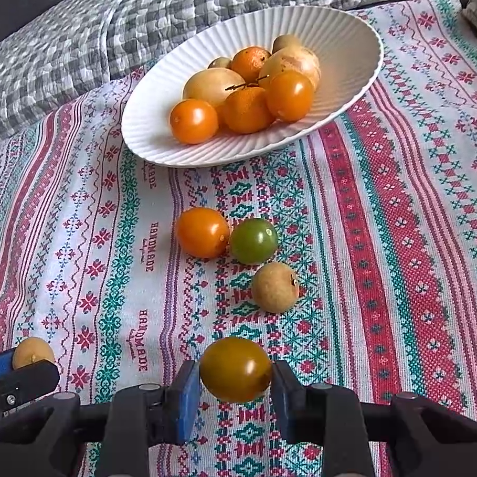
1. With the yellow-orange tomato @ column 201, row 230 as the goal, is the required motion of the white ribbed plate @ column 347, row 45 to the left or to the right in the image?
left
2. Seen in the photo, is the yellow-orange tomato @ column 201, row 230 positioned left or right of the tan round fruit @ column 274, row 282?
left
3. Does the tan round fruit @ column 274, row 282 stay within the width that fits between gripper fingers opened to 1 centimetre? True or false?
False
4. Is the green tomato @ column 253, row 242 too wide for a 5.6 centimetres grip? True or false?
False
